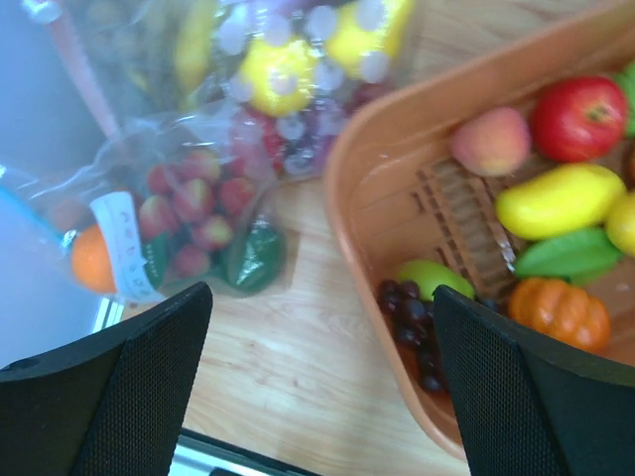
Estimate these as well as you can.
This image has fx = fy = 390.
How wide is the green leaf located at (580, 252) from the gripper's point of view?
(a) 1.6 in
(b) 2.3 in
a
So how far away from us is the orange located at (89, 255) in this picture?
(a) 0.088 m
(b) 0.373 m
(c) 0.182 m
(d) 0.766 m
b
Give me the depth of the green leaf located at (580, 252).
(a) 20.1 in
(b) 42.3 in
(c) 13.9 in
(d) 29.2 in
c
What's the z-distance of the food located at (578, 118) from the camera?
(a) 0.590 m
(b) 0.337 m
b
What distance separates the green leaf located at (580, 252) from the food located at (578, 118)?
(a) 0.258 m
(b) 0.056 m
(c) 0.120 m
c
